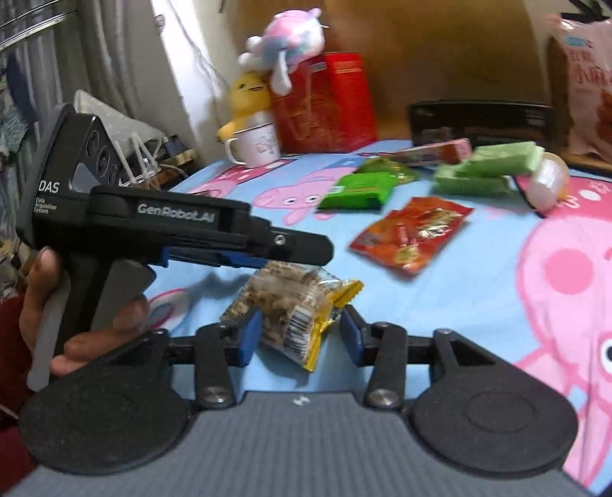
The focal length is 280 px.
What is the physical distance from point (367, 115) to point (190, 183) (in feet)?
1.407

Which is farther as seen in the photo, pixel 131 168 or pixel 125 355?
pixel 131 168

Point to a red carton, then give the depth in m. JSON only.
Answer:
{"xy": [325, 103], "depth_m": 0.487}

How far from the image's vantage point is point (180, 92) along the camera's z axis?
74.9 cm

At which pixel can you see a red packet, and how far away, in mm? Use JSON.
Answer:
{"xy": [412, 233], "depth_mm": 204}

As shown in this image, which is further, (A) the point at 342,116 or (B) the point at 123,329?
(A) the point at 342,116

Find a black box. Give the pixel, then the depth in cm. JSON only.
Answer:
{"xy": [482, 118], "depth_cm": 26.2}

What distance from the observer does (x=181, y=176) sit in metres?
0.824

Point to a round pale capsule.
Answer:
[546,182]

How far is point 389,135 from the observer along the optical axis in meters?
0.557

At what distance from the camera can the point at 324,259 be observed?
14.3cm

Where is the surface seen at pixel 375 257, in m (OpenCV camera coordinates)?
(0.056, 0.010, 0.203)

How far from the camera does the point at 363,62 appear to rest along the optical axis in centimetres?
50.0

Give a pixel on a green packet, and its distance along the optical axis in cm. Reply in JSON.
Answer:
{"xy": [359, 189], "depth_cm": 27.8}

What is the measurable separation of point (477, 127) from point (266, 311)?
0.319 meters

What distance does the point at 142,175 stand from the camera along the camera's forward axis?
0.775 metres

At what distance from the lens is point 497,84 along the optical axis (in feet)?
1.147

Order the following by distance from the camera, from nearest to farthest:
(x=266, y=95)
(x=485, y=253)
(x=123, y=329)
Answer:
(x=123, y=329) < (x=485, y=253) < (x=266, y=95)

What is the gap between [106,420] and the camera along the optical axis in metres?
0.040

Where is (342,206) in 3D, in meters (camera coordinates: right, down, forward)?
(0.045, -0.038, 0.287)

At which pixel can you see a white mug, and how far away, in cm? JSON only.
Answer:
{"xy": [256, 147], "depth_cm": 56.7}

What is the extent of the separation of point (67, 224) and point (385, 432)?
0.149 m

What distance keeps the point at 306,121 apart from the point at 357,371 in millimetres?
522
